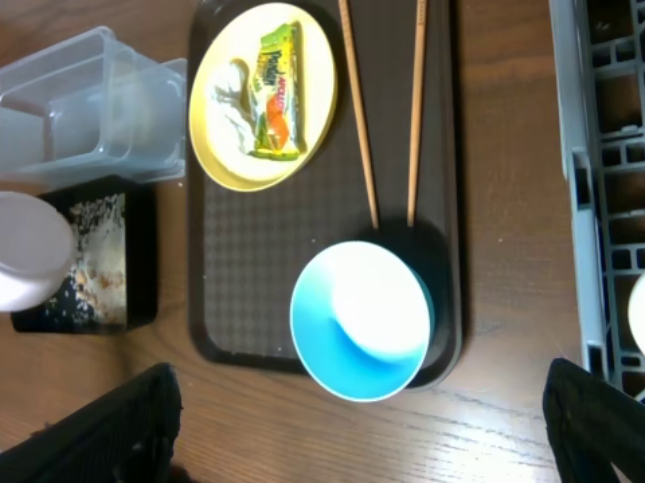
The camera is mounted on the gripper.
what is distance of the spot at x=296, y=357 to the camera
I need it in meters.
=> 0.414 m
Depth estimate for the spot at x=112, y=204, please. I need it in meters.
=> 0.582 m
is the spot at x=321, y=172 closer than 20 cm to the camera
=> Nope
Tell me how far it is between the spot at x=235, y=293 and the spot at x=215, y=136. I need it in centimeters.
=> 16.7 cm
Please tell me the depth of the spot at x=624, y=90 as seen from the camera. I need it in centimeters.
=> 27.1 cm
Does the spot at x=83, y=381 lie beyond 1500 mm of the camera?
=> Nope
